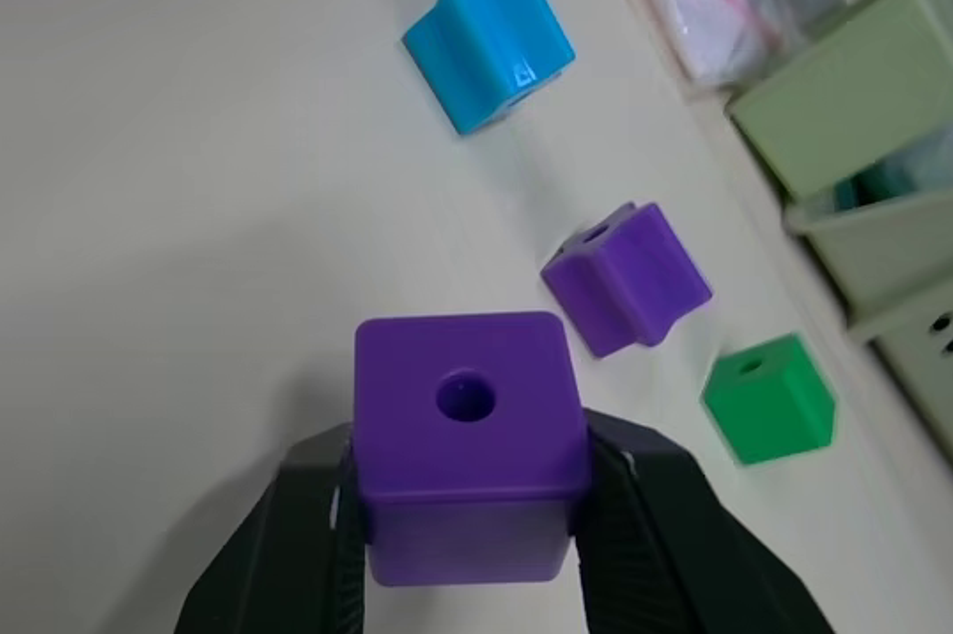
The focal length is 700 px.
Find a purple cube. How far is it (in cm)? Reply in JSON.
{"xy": [464, 445], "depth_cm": 8.6}
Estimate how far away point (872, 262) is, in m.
0.372
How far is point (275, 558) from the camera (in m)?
0.066
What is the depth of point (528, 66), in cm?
17.0
